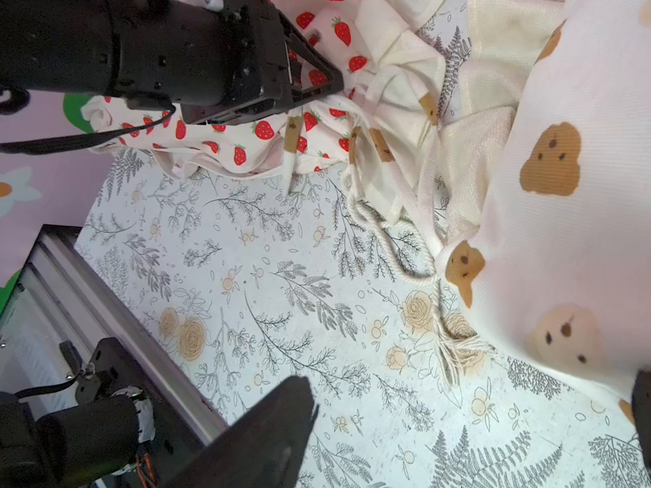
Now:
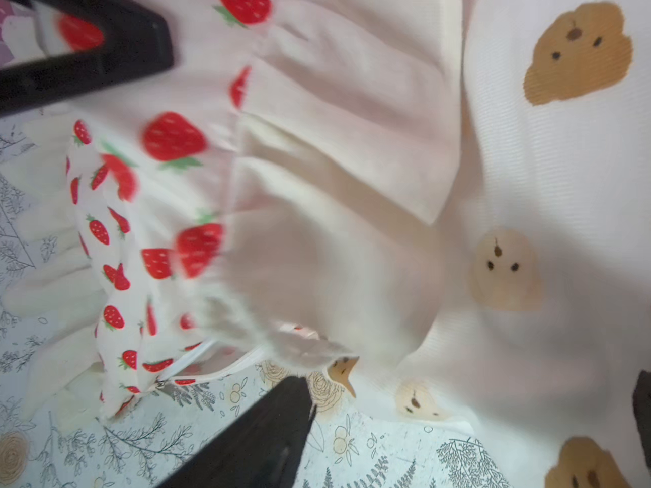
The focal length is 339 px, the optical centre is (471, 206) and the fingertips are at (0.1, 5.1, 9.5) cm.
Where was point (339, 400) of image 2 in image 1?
[480, 361]
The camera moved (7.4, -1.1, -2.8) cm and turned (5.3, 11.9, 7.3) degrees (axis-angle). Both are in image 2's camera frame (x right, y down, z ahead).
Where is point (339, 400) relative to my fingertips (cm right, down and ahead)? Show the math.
Same point in image 1: (480, 361)
Lens distortion: small
With the camera's turn undone = (480, 361) rotated by (-5.3, -11.9, -7.3) degrees = (431, 405)
Parallax in x = 431 − 339 = 92 px
Pixels from centre = 431 − 471 = -40 px
Depth = (focal length × move right − pixels from centre × move ahead) ÷ parallax = (339 × 7.4 − (-40) × (-2.8)) ÷ 92 = (2508.6 − 112) ÷ 92 = 2396.6 ÷ 92 = 26.1 cm
Right of the camera ≈ -10.2 cm
Down from the camera ≈ 13.9 cm
From the fingertips = (right, down, depth) − fingertips = (-10.2, 13.9, 26.1) − (0.1, 5.1, 9.5) = (-10.3, 8.8, 16.6) cm
Is that point where the fingertips would close? no
